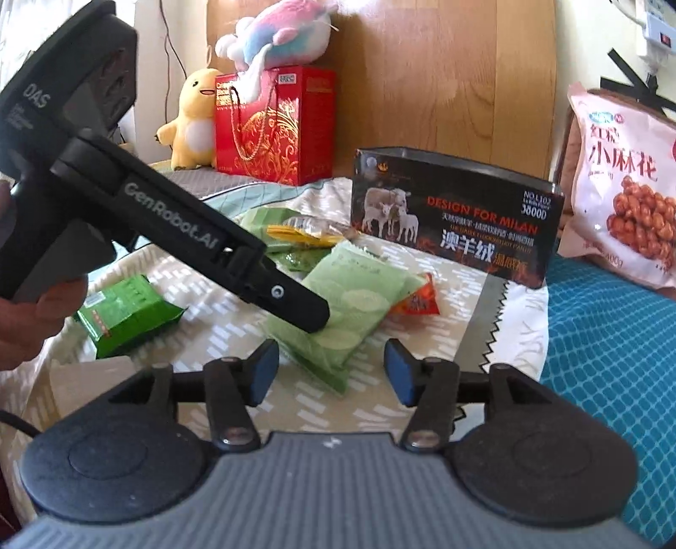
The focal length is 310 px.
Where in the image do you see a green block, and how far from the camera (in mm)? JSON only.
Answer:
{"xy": [127, 313], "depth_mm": 166}

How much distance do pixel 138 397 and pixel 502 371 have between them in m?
0.11

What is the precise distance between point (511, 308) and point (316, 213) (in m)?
0.24

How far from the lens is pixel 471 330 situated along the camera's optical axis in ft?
0.60

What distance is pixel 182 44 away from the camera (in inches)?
25.39

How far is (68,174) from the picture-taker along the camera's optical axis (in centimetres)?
7.2

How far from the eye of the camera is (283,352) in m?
0.17

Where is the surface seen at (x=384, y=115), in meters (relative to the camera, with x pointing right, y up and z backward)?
(0.091, 0.254, -0.467)

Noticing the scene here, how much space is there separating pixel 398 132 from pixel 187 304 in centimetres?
41.9

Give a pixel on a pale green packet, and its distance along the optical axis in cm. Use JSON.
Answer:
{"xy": [342, 304], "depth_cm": 16.5}

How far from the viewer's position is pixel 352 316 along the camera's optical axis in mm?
159

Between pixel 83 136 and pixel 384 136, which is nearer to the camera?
pixel 83 136

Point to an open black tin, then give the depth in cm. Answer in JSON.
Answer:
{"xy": [456, 211], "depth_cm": 25.2}

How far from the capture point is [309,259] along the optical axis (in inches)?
9.21

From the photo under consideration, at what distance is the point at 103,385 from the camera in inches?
4.23

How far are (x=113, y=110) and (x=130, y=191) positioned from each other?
0.10 m

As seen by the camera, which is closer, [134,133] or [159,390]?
[159,390]

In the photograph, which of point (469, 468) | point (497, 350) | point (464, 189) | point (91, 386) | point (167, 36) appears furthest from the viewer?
point (167, 36)

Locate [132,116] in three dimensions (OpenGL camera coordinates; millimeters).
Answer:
(-538, 422, -664)

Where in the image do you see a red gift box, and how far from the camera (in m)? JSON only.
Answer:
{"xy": [275, 127], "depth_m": 0.466}

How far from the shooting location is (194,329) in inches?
7.27
